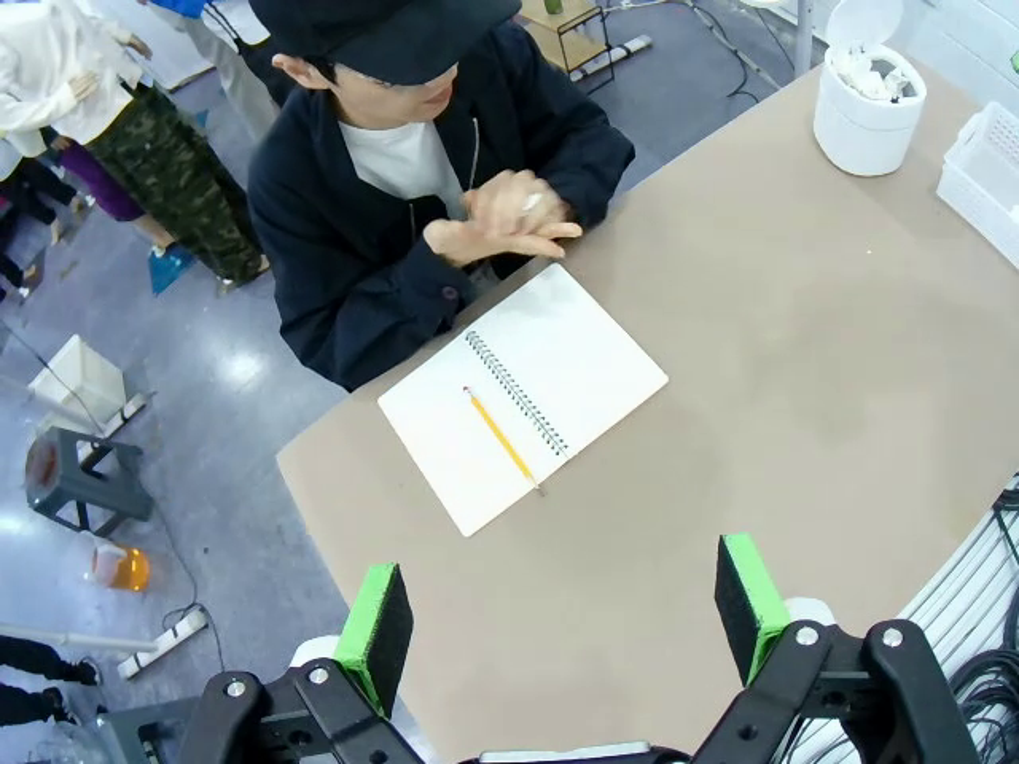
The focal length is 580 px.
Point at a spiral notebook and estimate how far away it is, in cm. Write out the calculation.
Location: (558, 373)
Edge pixels: (421, 470), (612, 320)
Apparent size = √((612 - 421)² + (470 - 320)²) = 243 px
Physical size ≈ 28.0 cm
Distance from the camera = focal length × physical size / apparent size = 580 × 28.0 / 243 = 66.8 cm
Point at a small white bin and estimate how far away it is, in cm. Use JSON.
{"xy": [83, 370], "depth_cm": 182.7}
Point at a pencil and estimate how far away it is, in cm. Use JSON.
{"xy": [521, 465], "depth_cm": 62.1}
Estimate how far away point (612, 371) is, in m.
0.635
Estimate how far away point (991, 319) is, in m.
0.530
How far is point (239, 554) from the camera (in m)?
1.658
